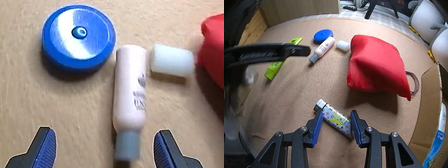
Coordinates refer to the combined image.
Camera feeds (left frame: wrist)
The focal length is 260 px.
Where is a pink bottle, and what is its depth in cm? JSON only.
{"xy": [130, 92], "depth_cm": 15.5}
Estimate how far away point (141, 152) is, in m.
0.16
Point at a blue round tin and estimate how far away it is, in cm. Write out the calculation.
Pixel: (78, 42)
Edges: (41, 38), (116, 38)
Span in the image = 116 − 41 = 75 px
True span ≈ 5.1 cm
Depth = focal length × true span / span in the image = 260 × 5.1 / 75 = 17.7 cm
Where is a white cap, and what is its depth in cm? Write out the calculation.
Pixel: (172, 62)
Edges: (170, 76), (174, 47)
Span in the image = √((174 − 170)² + (76 − 47)²) = 29 px
True span ≈ 2.1 cm
Depth = focal length × true span / span in the image = 260 × 2.1 / 29 = 18.8 cm
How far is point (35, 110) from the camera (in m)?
0.16
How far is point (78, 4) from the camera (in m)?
0.18
